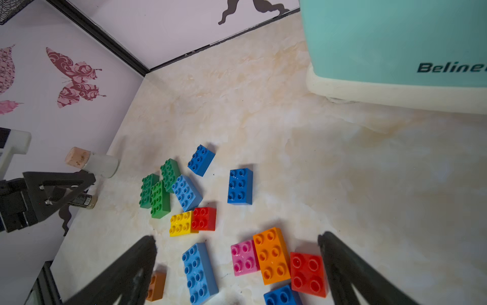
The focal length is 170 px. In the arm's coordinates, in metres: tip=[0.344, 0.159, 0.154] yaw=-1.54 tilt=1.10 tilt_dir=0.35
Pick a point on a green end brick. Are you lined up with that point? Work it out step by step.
Green end brick: pixel (170, 169)
Going straight down, the gripper lands at: (298, 253)
Offset right in the image ≈ -0.249 m
Offset up in the image ≈ 0.147 m
Image right, in the arm's axes = (cos(yaw), sin(yaw)) = (cos(-1.54), sin(-1.54)) = (0.031, -1.000)
Image up, in the arm's axes = (-sin(yaw), cos(yaw)) = (1.000, 0.031)
Move = offset right · image right + offset up · image up = -0.249 · (0.031, -1.000) + 0.147 · (1.000, 0.031) = (0.139, 0.254) m
Target = tip + move = (0.344, 0.159) + (0.139, 0.254) = (0.483, 0.413) m
Distance to move = √(0.139² + 0.254²) = 0.290 m
Lined up (within 0.02 m)? 0.290 ≥ 0.02, so no
